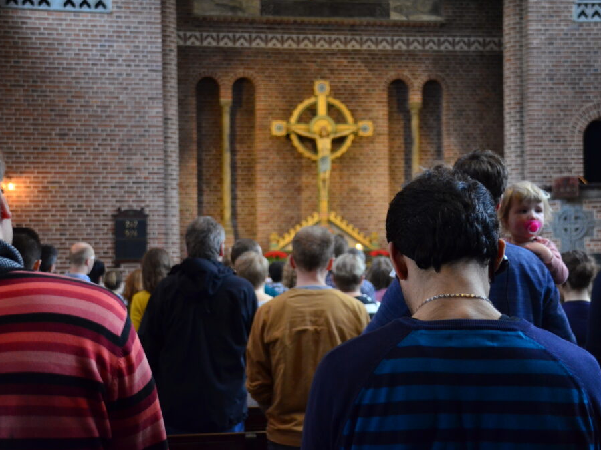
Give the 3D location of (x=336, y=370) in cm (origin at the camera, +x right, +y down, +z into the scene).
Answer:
(7, 28, 144)

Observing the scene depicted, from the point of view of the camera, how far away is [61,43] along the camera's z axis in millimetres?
10778

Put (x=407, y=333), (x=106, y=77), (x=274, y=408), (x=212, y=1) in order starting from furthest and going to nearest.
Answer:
(x=212, y=1) → (x=106, y=77) → (x=274, y=408) → (x=407, y=333)

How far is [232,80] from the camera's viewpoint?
45.0 feet

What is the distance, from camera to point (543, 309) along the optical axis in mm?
2581

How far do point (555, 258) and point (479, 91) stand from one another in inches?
463

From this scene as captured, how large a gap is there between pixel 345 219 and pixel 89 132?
17.0 feet

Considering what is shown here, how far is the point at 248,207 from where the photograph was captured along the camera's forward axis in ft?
46.0

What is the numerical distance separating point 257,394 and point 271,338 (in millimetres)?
261

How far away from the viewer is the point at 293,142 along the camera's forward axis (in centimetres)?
1379

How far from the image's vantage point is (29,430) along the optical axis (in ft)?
5.01

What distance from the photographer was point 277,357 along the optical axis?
3.26 meters

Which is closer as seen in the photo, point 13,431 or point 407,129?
point 13,431

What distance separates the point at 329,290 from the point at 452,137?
36.9ft

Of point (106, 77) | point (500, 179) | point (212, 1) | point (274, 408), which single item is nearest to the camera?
point (500, 179)

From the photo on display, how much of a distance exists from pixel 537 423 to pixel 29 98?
10.5m

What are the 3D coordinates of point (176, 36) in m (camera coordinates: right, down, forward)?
(-2.13, -3.25, 12.95)

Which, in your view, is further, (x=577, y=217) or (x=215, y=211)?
(x=215, y=211)

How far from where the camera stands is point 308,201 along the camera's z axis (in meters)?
14.1

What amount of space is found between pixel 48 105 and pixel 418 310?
10.2 meters

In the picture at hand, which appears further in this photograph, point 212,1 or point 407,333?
point 212,1

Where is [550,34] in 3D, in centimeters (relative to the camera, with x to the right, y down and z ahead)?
(397, -303, 1191)

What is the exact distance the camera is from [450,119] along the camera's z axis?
14.1 m
